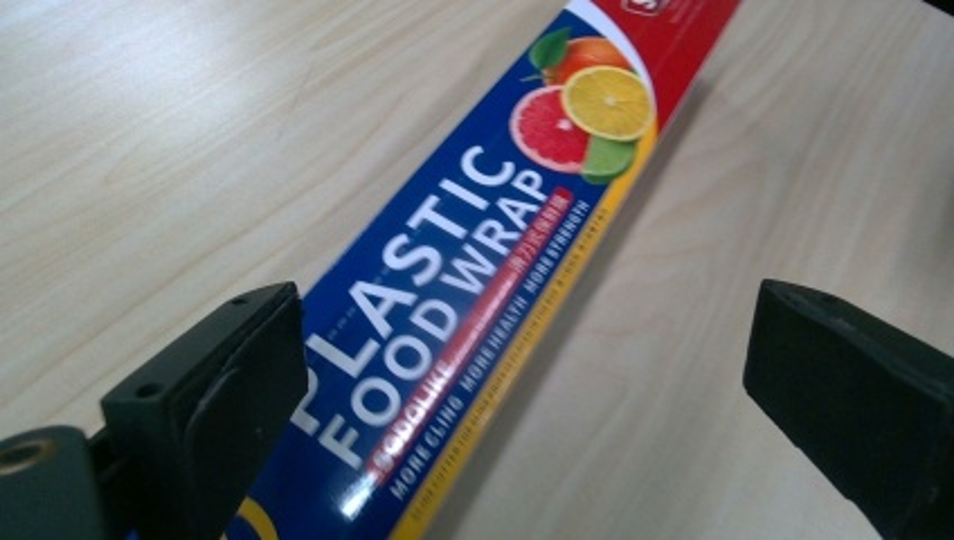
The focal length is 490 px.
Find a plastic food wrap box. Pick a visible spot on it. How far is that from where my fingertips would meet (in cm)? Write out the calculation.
Where the fingertips would meet: at (521, 298), depth ~ 11.2 cm
Plastic food wrap box: at (433, 307), depth ~ 13.3 cm
Ahead = object depth - fingertip depth = 13.3 - 11.2 = 2.1 cm
Right of the fingertips ~ -2.2 cm
Down from the fingertips ~ 0.4 cm
Straight-line distance = sqrt(ahead**2 + right**2 + down**2) = sqrt(2.1**2 + (-2.2)**2 + 0.4**2) = 3.1 cm
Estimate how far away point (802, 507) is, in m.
0.15
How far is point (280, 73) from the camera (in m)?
0.21
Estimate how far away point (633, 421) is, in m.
0.16
